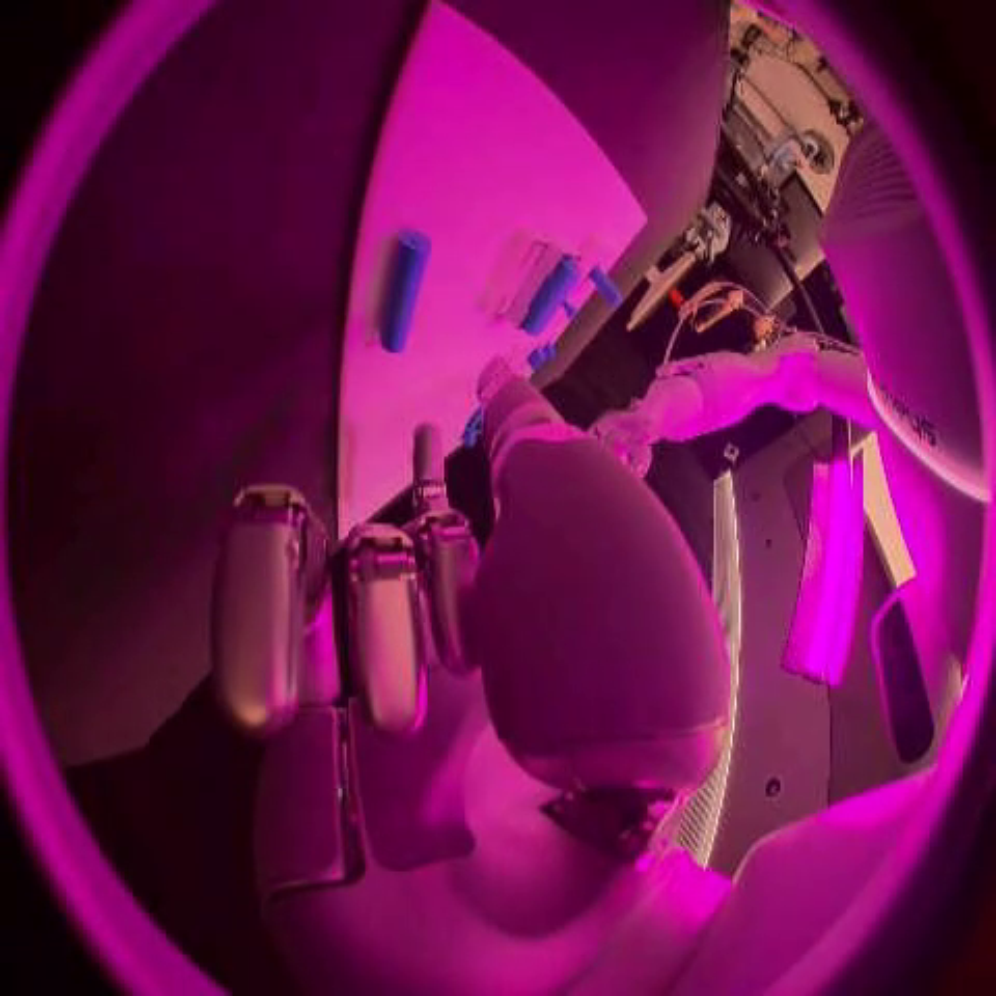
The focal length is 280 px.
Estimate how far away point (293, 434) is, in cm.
14.1
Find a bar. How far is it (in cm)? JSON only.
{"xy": [403, 289], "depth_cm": 10.4}
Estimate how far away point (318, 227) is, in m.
0.070
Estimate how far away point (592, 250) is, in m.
0.237
